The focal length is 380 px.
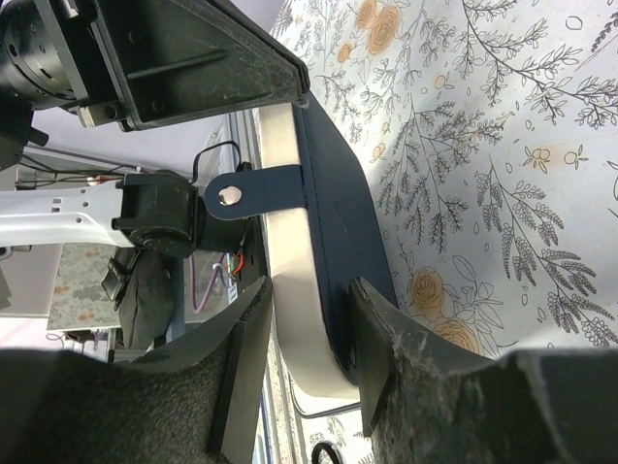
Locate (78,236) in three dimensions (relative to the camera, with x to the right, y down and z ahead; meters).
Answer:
(-0.245, 0.005, 0.403)

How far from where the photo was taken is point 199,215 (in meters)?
0.449

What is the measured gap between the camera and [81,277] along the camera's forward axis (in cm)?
214.8

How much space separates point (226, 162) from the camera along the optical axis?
2.040 ft

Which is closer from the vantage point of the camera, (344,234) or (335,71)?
(344,234)

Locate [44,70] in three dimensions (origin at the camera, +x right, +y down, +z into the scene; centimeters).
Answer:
(-13.8, -8.4, 19.8)

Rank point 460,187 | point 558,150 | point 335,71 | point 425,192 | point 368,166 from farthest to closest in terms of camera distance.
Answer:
point 335,71 > point 368,166 > point 425,192 > point 460,187 > point 558,150

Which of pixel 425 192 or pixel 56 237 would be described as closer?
pixel 425 192

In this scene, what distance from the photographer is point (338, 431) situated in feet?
0.958

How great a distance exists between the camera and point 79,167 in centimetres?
72.3

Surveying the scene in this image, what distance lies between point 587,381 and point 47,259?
2.627m

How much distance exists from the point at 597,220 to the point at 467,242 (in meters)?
0.066

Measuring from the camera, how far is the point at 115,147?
0.719m

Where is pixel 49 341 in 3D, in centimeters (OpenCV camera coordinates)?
(-189.3, 79.8, 275.4)

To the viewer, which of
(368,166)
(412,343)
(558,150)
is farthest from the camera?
(368,166)

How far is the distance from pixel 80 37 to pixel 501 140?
21.7 cm

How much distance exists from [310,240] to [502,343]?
121 millimetres

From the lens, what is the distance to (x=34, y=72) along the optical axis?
202 millimetres

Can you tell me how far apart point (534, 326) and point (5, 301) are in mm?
1013

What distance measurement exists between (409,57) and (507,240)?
163mm

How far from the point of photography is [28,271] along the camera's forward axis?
2098 millimetres

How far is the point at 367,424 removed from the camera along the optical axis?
0.105 metres

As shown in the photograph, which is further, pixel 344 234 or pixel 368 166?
pixel 368 166
